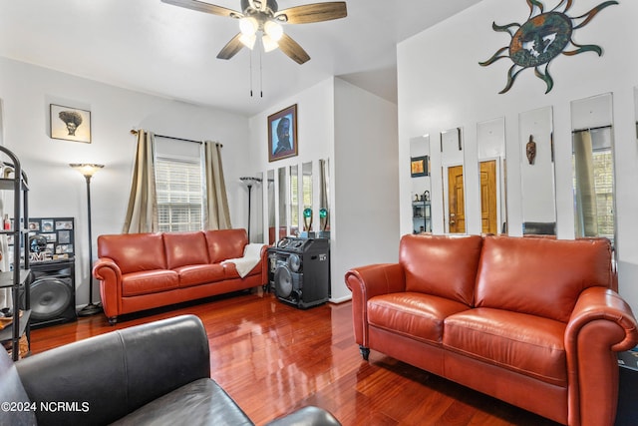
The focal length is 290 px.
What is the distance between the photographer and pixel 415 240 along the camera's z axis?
2.56 m

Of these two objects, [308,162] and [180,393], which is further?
[308,162]

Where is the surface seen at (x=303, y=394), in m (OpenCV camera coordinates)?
(-0.10, 1.16, 1.85)

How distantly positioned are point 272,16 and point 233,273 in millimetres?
3020

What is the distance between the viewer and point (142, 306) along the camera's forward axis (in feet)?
10.7

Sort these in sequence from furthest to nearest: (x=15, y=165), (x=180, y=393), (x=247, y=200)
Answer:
(x=247, y=200) > (x=15, y=165) > (x=180, y=393)

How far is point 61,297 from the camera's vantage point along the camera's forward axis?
10.2 ft

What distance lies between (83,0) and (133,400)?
291 cm

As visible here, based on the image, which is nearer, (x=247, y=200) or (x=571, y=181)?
(x=571, y=181)

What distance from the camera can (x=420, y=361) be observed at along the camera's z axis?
1.93 m

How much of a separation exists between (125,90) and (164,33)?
68.0 inches

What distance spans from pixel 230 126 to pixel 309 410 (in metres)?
4.97

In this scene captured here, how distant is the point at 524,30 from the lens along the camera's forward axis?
2230mm

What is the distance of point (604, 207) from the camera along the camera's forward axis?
1927mm

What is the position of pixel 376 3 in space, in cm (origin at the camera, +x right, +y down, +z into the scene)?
(48, -177, 245)

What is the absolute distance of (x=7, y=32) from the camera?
272 cm

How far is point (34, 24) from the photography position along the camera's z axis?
2.60 m

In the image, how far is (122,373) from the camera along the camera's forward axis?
114 centimetres

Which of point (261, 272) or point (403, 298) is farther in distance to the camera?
point (261, 272)

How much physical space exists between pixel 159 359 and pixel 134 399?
6.0 inches

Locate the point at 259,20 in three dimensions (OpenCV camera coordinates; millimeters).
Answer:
(-404, -1310, 1976)

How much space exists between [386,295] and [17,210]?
258 cm

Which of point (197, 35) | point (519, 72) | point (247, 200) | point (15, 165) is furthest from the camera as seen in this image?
point (247, 200)
